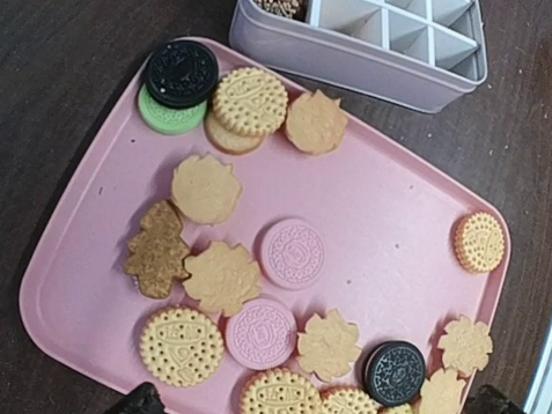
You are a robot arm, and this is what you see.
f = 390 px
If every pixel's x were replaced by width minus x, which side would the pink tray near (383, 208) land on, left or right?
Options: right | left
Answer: left
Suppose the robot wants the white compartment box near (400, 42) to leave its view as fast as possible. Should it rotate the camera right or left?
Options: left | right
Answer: left
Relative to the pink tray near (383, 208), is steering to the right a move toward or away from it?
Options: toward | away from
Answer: toward
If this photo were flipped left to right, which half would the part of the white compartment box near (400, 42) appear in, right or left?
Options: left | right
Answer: left
